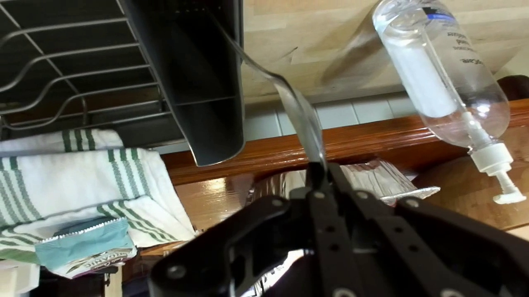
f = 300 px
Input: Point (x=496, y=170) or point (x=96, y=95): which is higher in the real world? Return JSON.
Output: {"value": "point (x=496, y=170)"}
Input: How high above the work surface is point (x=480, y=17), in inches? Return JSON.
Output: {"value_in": 0.0}
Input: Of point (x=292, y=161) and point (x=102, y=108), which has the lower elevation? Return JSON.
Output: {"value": "point (x=102, y=108)"}
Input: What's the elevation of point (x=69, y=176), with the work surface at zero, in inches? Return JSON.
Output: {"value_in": 5.5}
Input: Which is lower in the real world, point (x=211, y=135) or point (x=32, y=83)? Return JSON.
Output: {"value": "point (x=32, y=83)"}
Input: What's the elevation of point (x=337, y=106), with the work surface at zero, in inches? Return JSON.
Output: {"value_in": 0.0}
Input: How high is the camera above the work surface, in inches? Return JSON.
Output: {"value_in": 11.5}
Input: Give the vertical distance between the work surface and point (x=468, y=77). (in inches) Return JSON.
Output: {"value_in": 5.2}
